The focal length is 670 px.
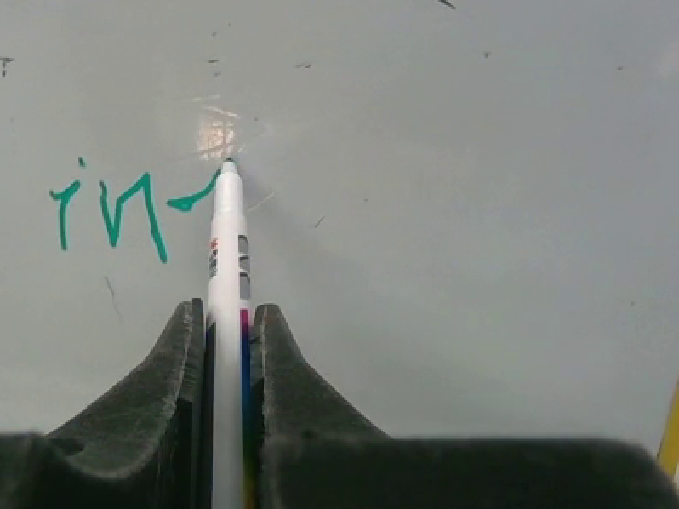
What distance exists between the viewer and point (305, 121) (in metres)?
0.188

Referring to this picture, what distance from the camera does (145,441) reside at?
0.254ft

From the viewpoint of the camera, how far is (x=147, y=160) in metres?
0.204

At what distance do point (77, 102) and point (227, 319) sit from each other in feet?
0.342

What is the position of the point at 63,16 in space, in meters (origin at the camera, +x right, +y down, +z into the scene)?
(-0.081, -0.070, 0.185)

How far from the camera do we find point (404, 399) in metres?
0.233

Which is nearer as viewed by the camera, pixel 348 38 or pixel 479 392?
pixel 348 38

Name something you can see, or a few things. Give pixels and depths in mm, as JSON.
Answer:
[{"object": "marker", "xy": [227, 247], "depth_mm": 160}, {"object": "whiteboard", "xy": [499, 128], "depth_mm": 178}]

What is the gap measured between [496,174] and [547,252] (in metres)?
0.028

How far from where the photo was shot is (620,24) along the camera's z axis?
6.31 inches

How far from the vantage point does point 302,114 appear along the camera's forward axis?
0.186 meters

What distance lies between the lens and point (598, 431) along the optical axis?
0.223 m

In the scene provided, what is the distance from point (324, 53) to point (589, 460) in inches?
6.10

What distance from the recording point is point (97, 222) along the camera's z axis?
0.221 metres

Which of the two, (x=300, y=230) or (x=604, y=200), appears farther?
(x=300, y=230)

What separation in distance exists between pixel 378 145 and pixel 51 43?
0.103m

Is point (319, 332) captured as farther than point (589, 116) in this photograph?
Yes

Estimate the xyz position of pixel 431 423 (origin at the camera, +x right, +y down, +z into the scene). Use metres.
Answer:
(0.031, 0.058, 0.236)
